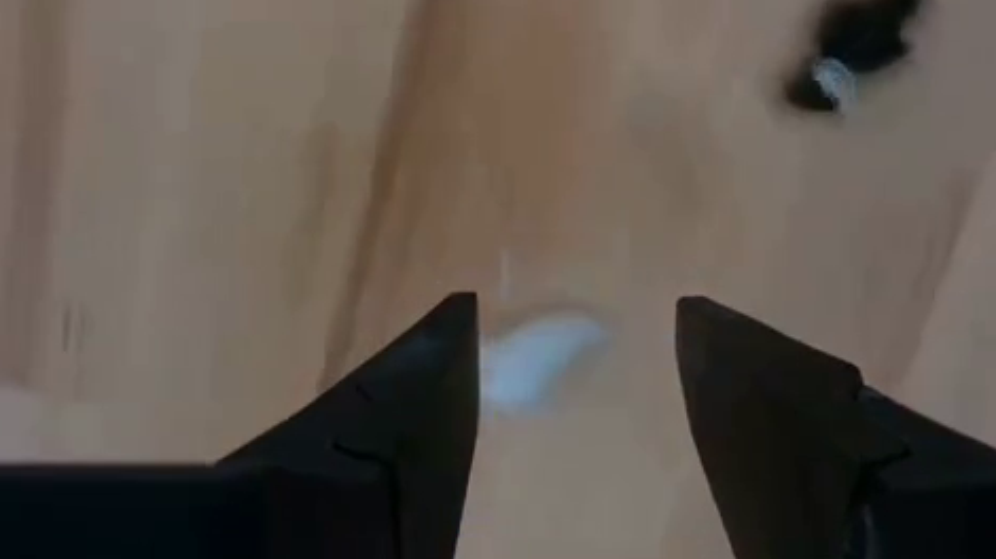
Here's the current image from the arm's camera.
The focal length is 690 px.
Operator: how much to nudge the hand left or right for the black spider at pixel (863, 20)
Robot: Right 63mm
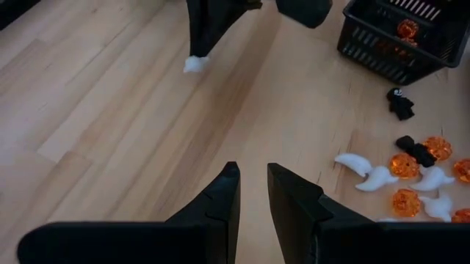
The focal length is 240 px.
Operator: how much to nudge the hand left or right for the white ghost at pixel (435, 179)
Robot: Right 166mm
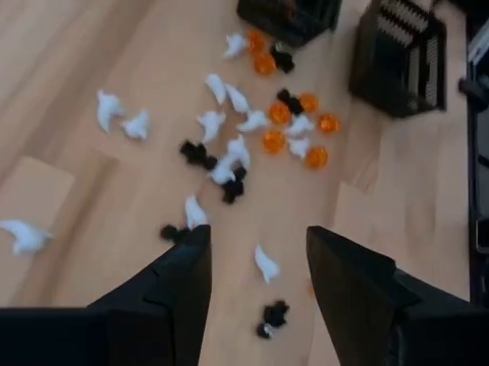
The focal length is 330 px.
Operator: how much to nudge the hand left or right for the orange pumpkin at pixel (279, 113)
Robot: Right 35mm
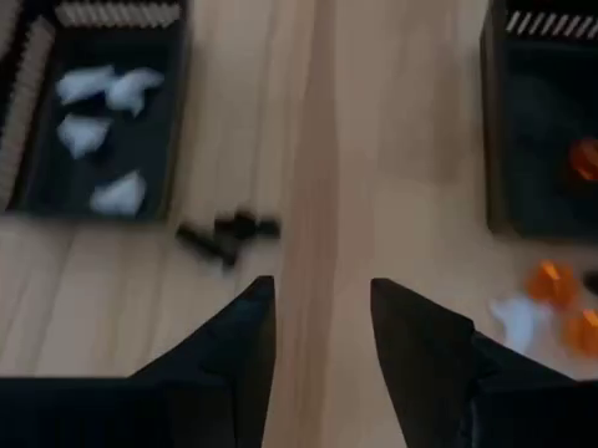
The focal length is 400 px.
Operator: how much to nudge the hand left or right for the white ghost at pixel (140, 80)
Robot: Left 106mm
